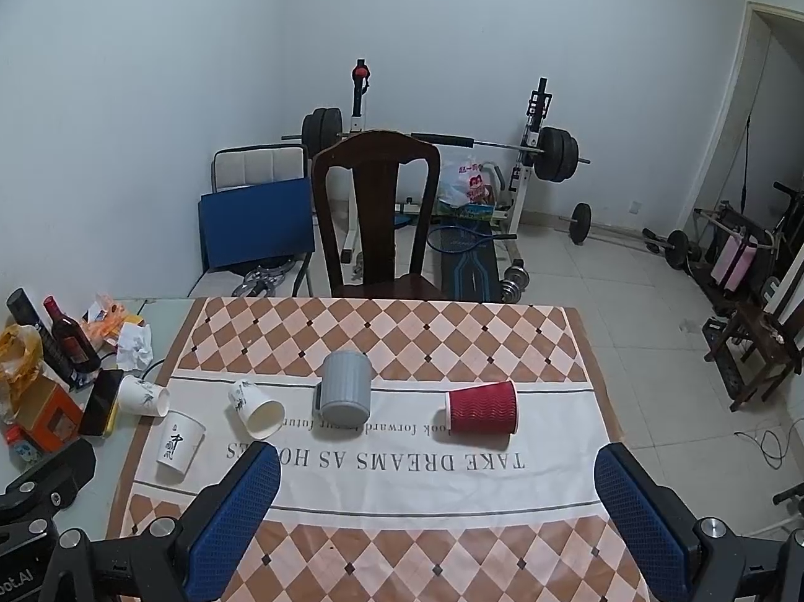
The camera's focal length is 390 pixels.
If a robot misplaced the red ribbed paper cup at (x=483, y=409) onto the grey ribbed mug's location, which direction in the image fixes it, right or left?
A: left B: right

B

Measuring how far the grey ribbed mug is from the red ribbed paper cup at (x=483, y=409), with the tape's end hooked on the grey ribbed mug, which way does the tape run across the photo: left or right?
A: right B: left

A

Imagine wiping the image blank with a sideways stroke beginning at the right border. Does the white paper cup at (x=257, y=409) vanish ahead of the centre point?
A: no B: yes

A

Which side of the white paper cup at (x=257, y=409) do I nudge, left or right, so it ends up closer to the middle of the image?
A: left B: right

A

